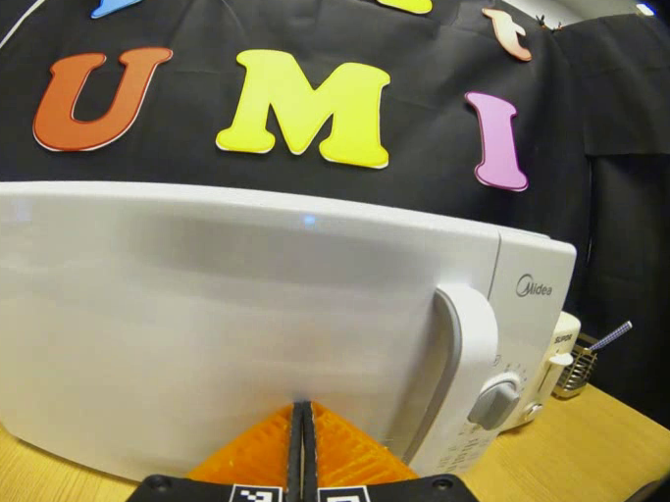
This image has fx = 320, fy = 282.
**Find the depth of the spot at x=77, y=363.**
About 4.2in

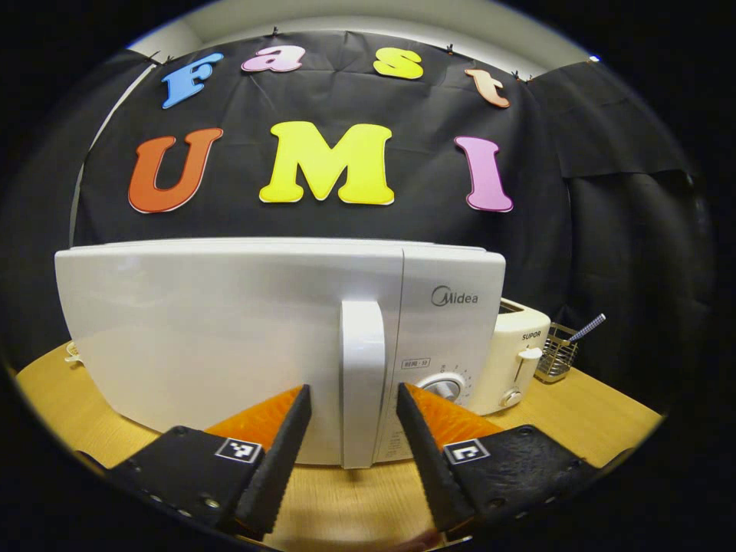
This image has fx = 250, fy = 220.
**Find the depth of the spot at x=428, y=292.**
About 5.2in

